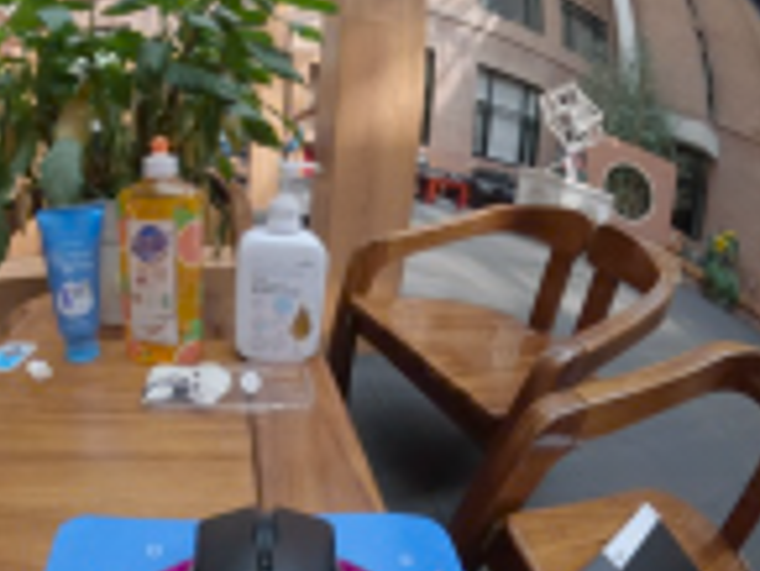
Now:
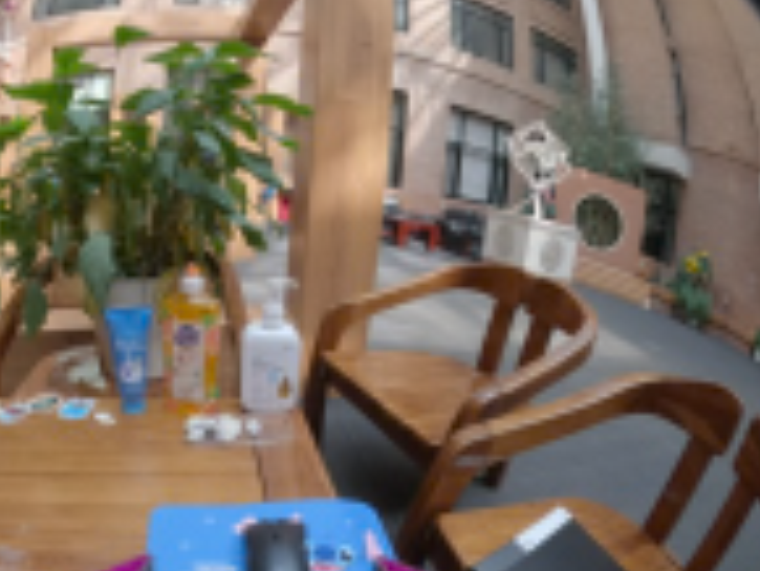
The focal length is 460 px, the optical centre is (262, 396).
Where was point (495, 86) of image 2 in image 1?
[524, 49]
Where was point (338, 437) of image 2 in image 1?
[366, 400]
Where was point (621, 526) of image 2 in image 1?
[702, 529]
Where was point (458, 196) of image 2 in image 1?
[487, 156]
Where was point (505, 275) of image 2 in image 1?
[564, 218]
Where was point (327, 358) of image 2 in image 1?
[356, 304]
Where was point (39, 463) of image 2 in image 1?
out of view
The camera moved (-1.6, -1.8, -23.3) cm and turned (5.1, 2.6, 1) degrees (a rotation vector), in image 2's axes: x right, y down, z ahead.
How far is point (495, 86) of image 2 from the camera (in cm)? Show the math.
Match in image 1: (524, 49)
Lens distortion: too large to triangulate
Depth ≈ 589.4 cm
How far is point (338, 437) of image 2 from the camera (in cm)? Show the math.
Match in image 1: (366, 400)
Lens distortion: small
Corrected for the turn = (366, 400) rotated by (-5.1, -2.6, -1) degrees = (345, 439)
Parallax in x = 345 − 338 = 7 px, too small to triangulate
Depth ≈ 172.7 cm
